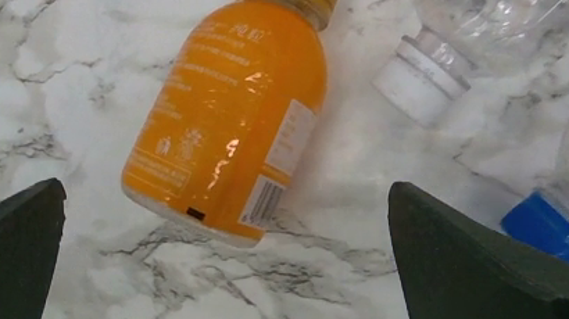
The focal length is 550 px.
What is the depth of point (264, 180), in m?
0.202
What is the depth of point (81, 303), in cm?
27.8
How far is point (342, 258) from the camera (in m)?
0.240
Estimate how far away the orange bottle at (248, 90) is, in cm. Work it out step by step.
True span: about 5.9 cm
Opposite edges: (178, 58), (314, 121)
Apparent span = sqrt((314 - 178)^2 + (121 - 58)^2) = 150 px
Depth = focal length * true span / apparent span = 550 * 5.9 / 150 = 21.6 cm
